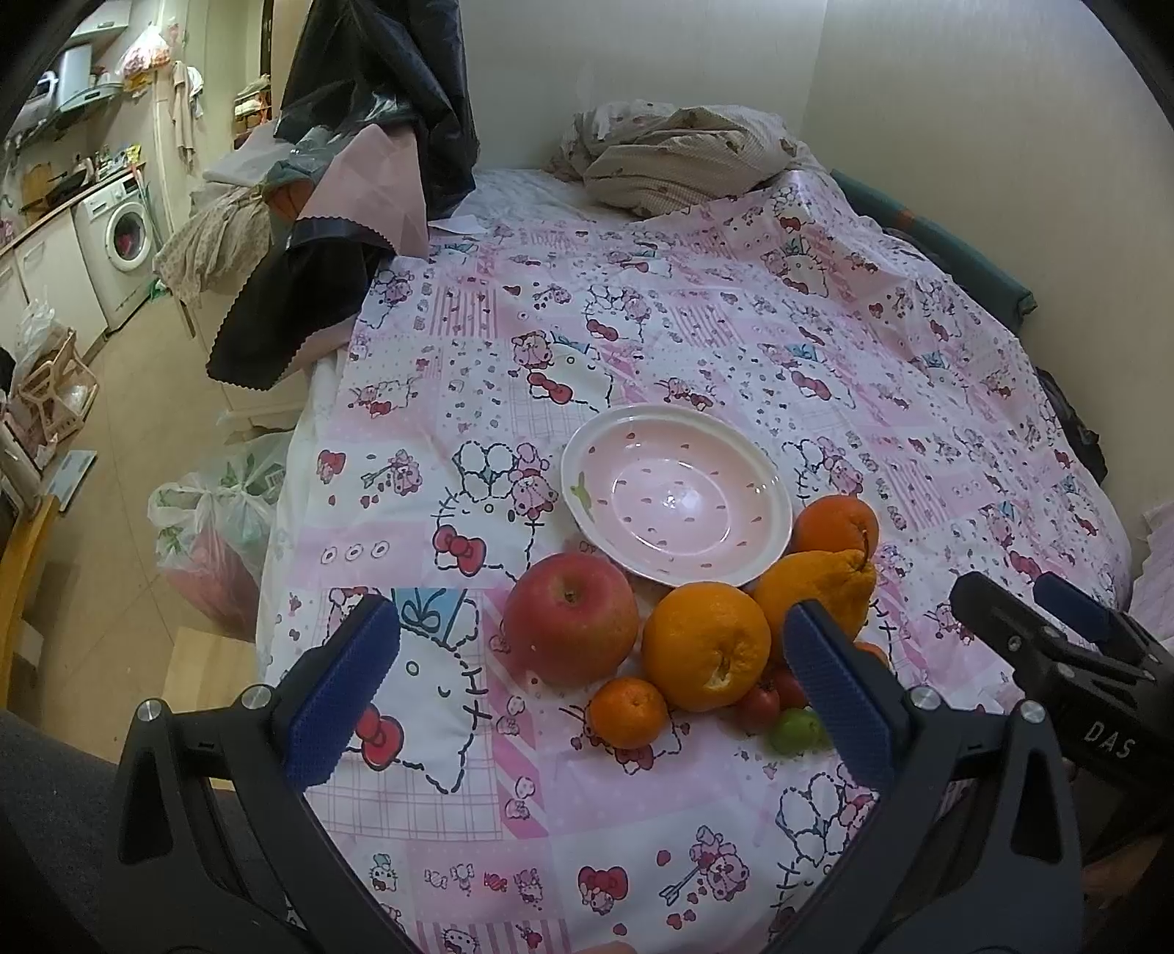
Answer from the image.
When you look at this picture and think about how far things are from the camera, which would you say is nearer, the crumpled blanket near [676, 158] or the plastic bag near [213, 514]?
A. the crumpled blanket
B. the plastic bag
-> B
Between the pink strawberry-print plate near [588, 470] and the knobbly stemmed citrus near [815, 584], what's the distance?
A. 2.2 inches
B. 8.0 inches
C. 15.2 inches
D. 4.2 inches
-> B
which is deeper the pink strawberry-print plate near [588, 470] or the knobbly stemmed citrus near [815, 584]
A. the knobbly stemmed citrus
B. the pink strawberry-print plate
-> B
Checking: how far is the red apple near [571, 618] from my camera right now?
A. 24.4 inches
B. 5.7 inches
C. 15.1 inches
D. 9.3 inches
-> D
